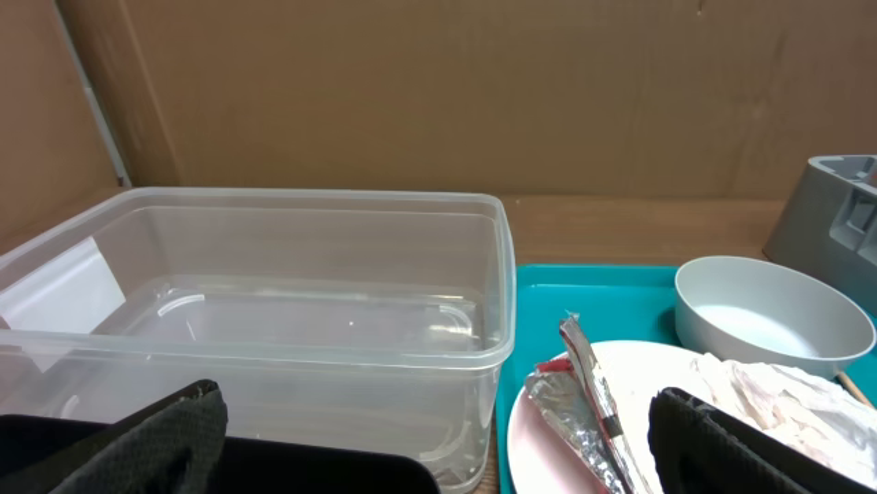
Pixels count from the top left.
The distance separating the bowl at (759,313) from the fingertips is 0.366 meters.
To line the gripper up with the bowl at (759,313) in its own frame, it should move 0.258 meters to the right and 0.131 meters down.
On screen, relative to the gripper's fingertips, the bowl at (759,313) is higher.
